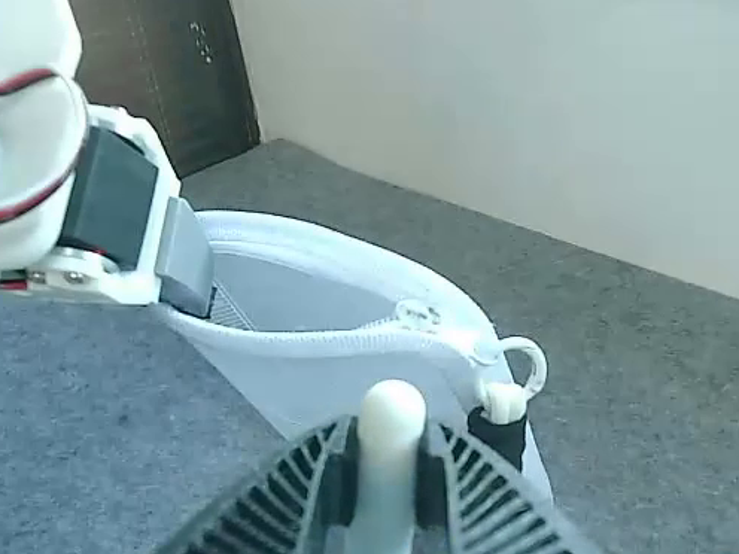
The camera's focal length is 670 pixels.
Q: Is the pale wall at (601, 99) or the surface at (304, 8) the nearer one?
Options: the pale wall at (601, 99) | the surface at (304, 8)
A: the pale wall at (601, 99)
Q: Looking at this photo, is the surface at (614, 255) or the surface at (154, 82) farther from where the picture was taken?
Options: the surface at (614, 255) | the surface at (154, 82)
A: the surface at (154, 82)
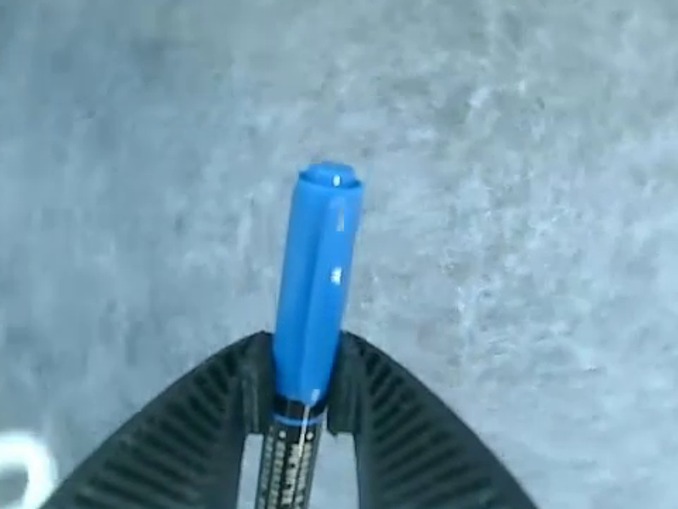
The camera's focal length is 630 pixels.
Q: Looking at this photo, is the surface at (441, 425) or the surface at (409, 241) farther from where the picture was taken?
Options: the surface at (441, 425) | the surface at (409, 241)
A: the surface at (409, 241)
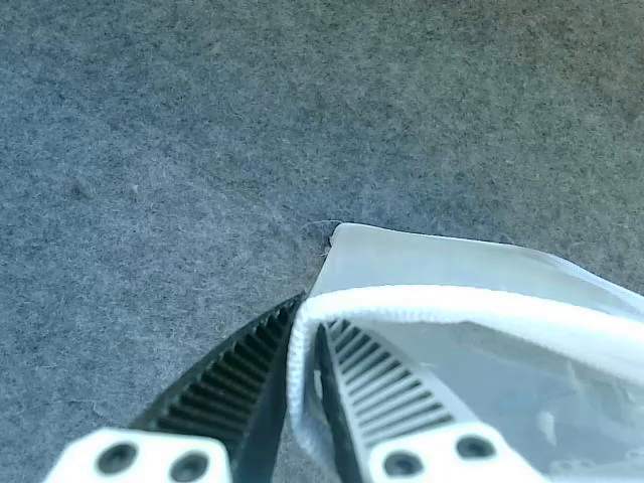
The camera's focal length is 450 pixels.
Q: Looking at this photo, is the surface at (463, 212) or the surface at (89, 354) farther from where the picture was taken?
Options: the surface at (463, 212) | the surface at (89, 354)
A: the surface at (463, 212)
